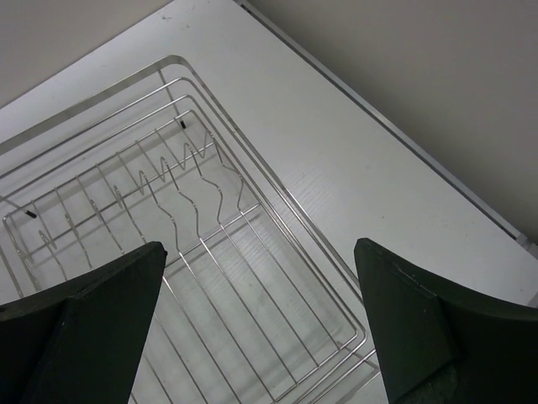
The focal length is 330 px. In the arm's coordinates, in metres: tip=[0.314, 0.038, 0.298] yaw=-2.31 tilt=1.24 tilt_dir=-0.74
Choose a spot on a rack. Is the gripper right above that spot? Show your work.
Rack: at (261, 319)
Going straight down, the gripper lands at: (271, 300)
Offset right in the image: about -0.012 m
Offset up in the image: about -0.021 m
Image right, in the arm's axes = (cos(yaw), sin(yaw)) = (cos(-2.31), sin(-2.31)) = (-0.674, -0.739)
Image up, in the arm's axes = (-sin(yaw), cos(yaw)) = (0.739, -0.674)
Move = offset right * image right + offset up * image up = -0.012 * (-0.674, -0.739) + (-0.021) * (0.739, -0.674) = (-0.007, 0.023) m
Target = tip + move = (0.314, 0.038) + (-0.007, 0.023) = (0.307, 0.061) m
Length of the move = sqrt((-0.007)^2 + 0.023^2) = 0.024 m
Lined up (within 0.02 m)? 0.024 >= 0.02, so no
